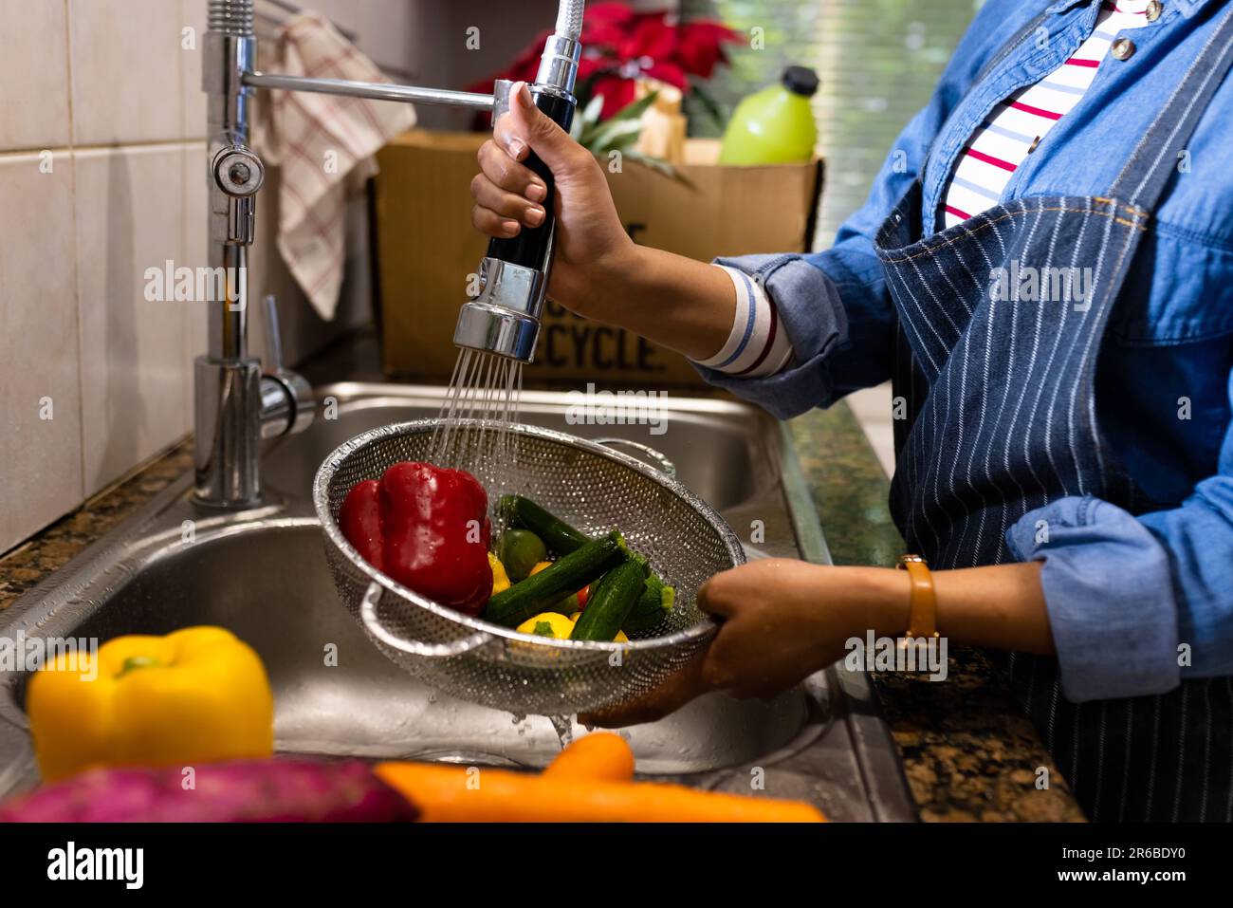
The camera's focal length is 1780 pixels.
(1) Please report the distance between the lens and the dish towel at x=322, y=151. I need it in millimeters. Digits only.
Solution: 1474
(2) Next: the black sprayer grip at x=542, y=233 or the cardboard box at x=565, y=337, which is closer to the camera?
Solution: black sprayer grip
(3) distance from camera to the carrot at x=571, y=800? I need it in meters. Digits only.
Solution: 0.752
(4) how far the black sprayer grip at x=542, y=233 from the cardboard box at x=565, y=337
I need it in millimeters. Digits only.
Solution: 668
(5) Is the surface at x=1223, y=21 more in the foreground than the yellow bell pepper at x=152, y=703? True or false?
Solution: false
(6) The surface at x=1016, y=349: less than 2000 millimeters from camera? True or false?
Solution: true
